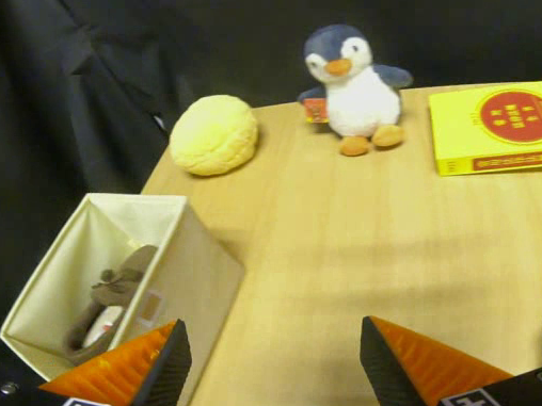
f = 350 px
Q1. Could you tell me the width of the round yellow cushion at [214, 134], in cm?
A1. around 16.3 cm

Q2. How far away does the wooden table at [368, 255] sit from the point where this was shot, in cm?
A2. around 42.3 cm

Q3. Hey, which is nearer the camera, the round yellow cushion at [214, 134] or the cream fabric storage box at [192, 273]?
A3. the cream fabric storage box

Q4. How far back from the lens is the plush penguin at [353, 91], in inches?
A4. around 19.9 in

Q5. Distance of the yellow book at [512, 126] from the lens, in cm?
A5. around 41.8 cm

